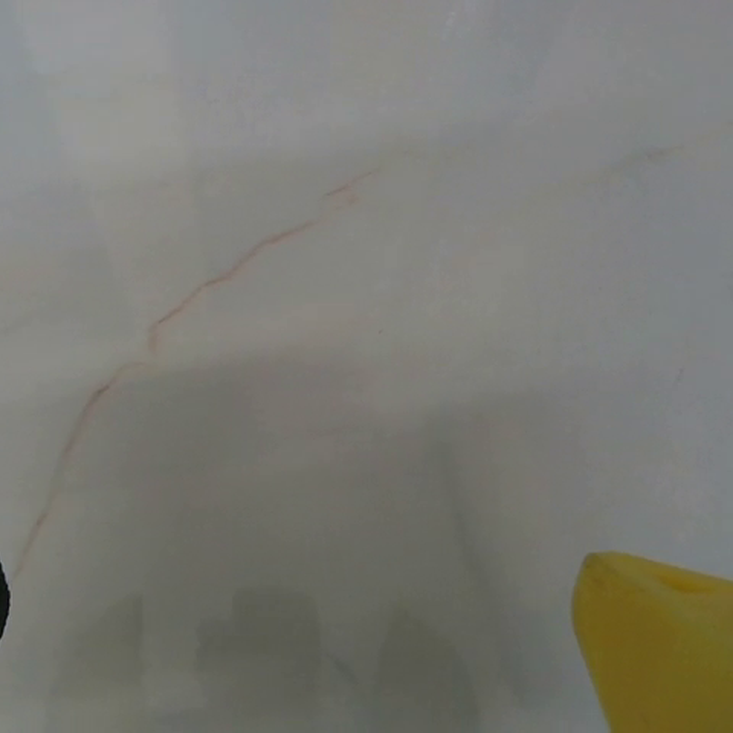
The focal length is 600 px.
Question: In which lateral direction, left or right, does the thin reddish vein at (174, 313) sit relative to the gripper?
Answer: Left.

